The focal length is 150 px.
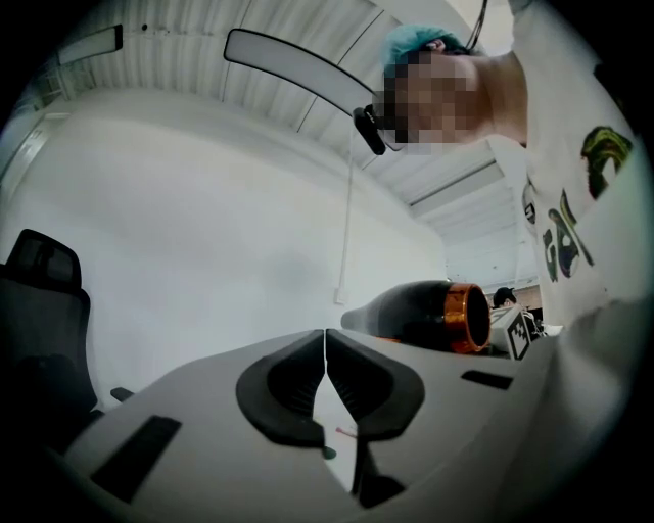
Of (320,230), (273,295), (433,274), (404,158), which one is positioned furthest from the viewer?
(433,274)

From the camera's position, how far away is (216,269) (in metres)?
0.660

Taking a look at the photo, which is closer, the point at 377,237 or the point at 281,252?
the point at 281,252

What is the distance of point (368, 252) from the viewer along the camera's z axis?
1.215 meters

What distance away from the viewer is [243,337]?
63.3 cm

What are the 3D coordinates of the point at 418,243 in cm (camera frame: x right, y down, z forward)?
(114.9, -19.7, 175.1)

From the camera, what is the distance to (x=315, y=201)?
3.559ft

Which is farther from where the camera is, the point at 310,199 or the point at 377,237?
the point at 377,237

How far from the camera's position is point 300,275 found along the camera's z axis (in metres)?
0.876

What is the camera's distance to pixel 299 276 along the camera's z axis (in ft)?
2.862

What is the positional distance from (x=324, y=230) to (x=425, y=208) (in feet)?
5.007

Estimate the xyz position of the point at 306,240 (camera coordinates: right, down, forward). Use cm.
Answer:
(-12.7, -11.9, 95.9)

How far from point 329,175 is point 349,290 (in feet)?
3.225

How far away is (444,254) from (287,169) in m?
2.595

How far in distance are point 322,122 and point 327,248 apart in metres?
1.161

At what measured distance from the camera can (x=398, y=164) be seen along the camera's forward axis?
1.385 meters

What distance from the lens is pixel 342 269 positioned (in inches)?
40.73
